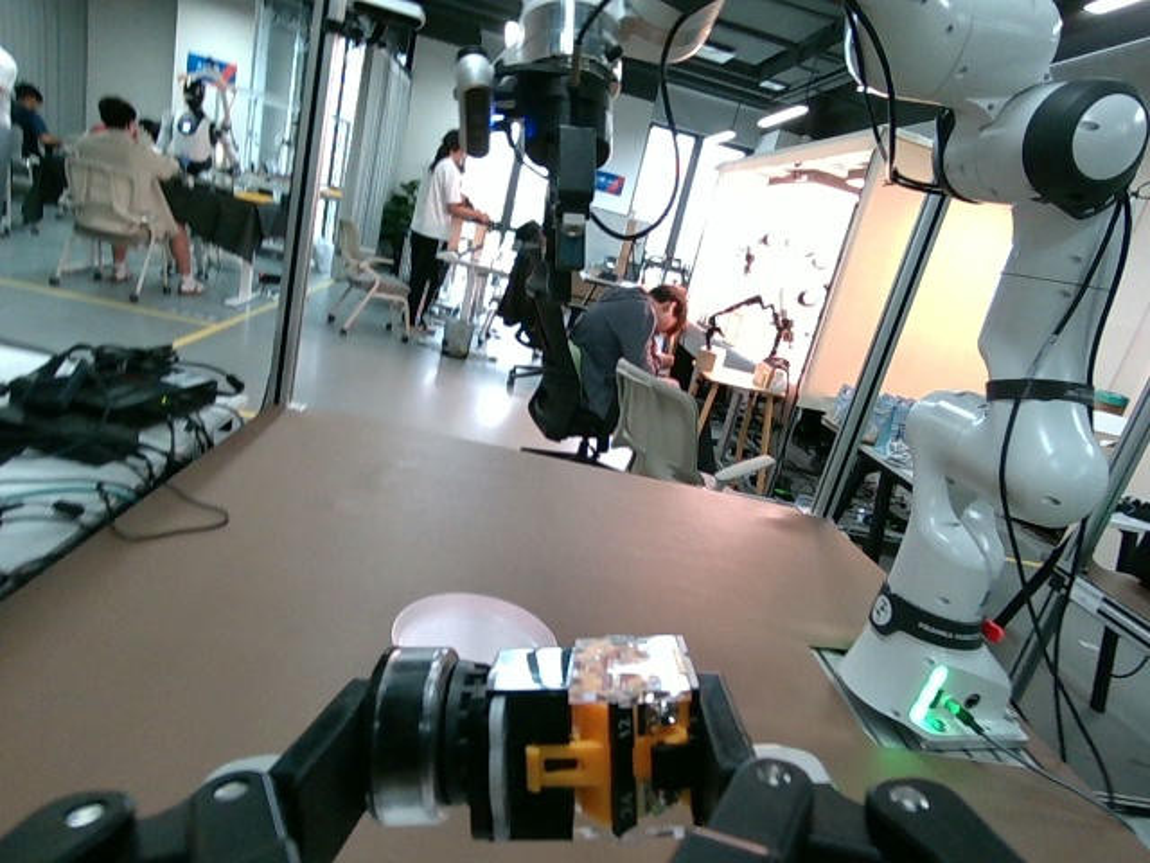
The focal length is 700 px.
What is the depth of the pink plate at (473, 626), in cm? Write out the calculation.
Actual size ≈ 18.3 cm
Opposite edges: (400, 612), (555, 643)
Apparent size = sqrt((555 - 400)^2 + (643 - 612)^2) = 158 px
Depth = focal length * actual size / apparent size = 700 * 18.3 / 158 = 81.1 cm
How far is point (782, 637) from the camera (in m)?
1.00
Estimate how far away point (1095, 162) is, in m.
0.62
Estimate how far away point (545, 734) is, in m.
0.13
